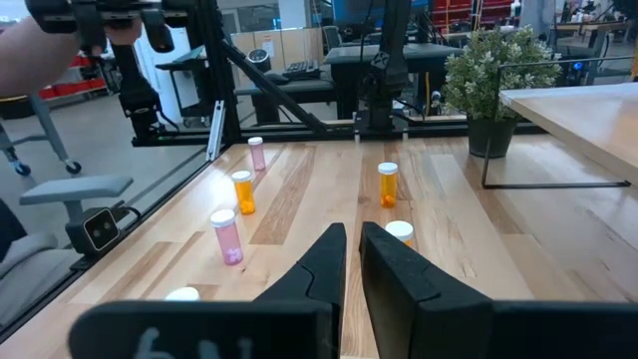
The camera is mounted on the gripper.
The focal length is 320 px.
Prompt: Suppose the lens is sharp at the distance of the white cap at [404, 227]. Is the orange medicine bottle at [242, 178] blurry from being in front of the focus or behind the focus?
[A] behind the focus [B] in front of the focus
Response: A

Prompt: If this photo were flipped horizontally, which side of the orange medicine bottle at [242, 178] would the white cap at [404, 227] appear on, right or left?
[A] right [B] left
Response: B

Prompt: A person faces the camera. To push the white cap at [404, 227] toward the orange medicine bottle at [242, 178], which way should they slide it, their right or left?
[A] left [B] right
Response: B

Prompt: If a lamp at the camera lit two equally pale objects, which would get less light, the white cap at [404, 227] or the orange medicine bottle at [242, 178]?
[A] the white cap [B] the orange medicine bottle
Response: B

